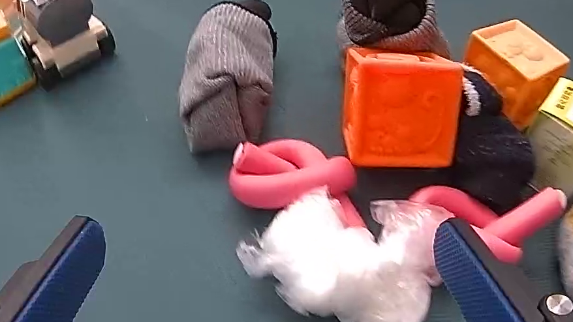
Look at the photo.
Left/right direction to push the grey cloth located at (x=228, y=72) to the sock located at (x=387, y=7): right.
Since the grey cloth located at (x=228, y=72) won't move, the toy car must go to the right in the image to meet it.
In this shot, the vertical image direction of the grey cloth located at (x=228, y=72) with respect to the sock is down.
